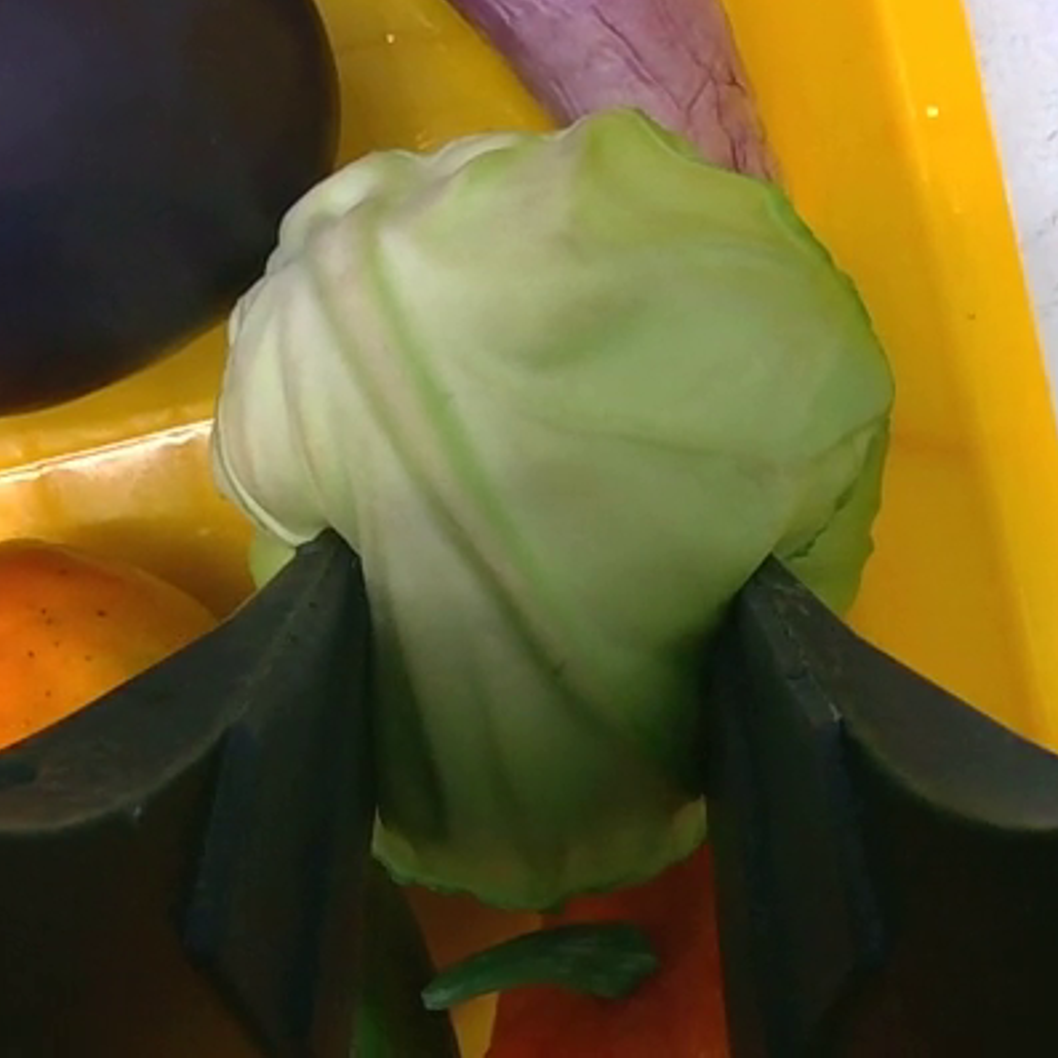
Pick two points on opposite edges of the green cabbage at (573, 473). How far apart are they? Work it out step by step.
True size: about 7.7 cm
Opposite edges: (435, 153), (697, 759)
Size in pixels = sqrt((697 - 435)^2 + (759 - 153)^2) = 660 px
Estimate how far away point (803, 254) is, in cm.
13.9
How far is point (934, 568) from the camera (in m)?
0.166
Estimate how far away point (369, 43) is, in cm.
19.6
